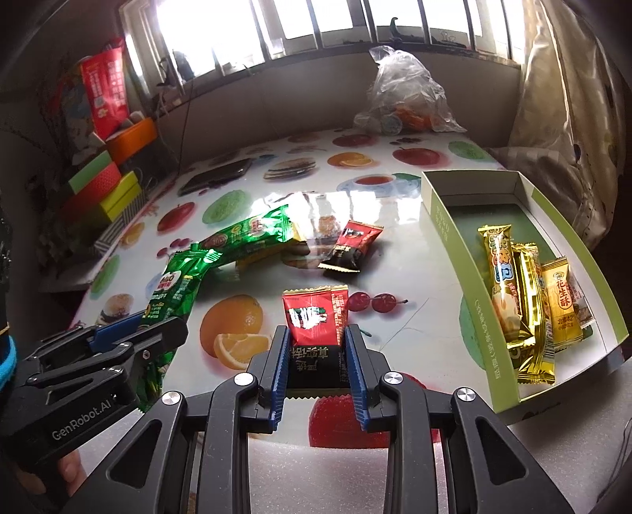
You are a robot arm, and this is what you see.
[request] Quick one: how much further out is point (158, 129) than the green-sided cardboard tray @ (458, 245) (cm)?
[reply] 37.2 cm
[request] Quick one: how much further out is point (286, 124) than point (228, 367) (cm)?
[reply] 38.5 cm
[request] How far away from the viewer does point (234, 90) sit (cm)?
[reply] 49.6 cm
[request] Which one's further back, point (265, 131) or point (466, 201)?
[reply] point (265, 131)
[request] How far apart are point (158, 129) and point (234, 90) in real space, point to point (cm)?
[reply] 27.3 cm
